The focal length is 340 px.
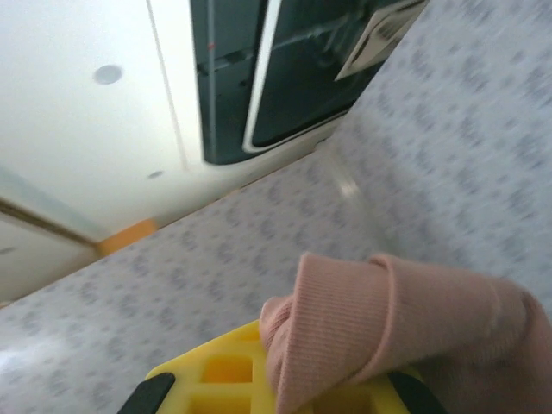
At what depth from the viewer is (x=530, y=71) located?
1.344 feet

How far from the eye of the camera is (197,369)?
0.215 feet

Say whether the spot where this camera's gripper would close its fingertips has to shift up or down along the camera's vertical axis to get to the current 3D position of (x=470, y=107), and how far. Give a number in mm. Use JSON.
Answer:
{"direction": "up", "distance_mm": 184}

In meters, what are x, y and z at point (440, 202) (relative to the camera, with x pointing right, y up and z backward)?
(0.307, 0.010, -0.631)

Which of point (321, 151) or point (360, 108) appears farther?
point (321, 151)

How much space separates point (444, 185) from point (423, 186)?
5.0 centimetres

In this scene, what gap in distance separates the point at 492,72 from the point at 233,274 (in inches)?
24.64

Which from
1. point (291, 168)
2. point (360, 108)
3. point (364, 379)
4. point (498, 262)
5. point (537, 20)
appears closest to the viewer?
point (364, 379)

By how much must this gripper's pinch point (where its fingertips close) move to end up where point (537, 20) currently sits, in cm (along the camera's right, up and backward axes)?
(29.6, 24.9, -28.8)

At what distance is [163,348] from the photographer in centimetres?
73.3

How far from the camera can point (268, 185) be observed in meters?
0.861

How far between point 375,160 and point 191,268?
489 millimetres

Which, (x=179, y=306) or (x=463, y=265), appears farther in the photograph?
(x=179, y=306)

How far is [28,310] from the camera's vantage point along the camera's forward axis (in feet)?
2.338

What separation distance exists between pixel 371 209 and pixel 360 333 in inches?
32.10

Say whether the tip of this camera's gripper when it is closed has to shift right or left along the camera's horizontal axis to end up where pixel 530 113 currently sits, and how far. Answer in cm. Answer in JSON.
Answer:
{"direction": "right", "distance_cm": 32.5}

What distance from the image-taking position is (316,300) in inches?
2.52

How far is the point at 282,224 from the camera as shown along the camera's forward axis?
2.755ft

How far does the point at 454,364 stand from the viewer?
8.5 centimetres

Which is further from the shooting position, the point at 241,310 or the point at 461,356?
the point at 241,310

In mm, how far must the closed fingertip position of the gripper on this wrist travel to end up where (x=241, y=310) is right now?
719

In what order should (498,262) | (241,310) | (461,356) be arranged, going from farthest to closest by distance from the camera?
1. (241,310)
2. (498,262)
3. (461,356)

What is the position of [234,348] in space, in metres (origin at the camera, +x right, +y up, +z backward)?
(-0.009, -0.031, -0.073)

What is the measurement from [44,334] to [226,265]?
1.332 ft

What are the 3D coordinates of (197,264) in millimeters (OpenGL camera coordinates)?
(-188, -134, -791)

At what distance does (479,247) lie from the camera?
0.597 metres

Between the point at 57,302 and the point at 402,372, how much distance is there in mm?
848
